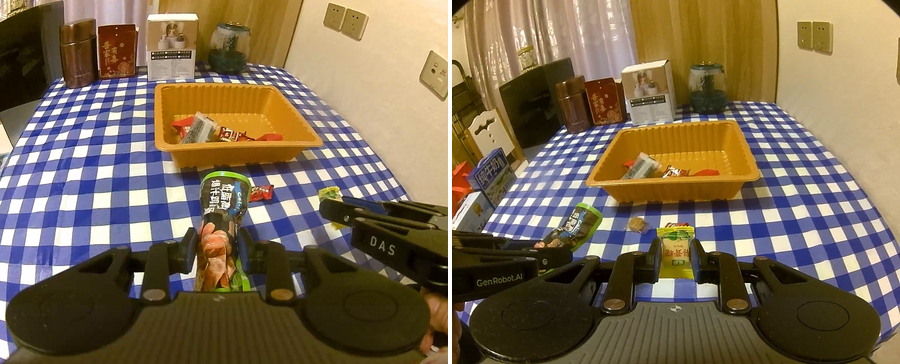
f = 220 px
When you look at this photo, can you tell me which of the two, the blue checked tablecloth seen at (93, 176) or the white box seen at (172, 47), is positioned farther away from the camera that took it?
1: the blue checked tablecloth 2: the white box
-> 2
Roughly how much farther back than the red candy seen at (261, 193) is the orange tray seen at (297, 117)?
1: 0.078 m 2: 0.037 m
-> 1
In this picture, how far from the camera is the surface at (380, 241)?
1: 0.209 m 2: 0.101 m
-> 2
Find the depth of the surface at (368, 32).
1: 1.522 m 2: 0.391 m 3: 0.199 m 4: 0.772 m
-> 2
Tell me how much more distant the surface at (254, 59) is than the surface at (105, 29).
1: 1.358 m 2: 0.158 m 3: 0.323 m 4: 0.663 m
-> 3
